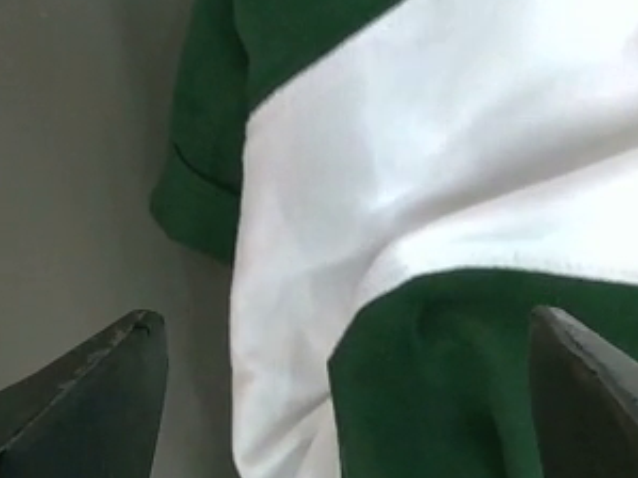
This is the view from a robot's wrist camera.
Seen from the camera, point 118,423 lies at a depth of 4.8 inches.
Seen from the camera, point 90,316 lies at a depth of 10.2 inches.
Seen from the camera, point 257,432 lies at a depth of 8.8 inches.
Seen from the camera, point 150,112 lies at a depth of 9.6 inches.
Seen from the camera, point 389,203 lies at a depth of 8.3 inches.
